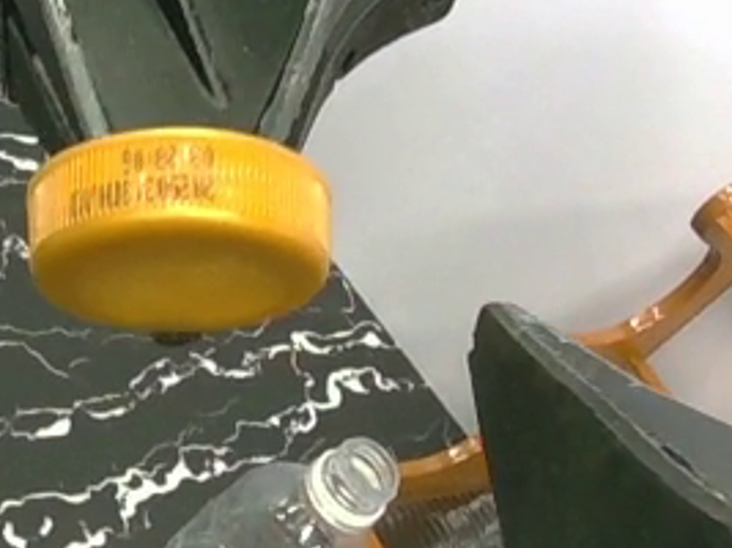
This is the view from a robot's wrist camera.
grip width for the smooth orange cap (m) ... 0.038
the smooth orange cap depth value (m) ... 0.127
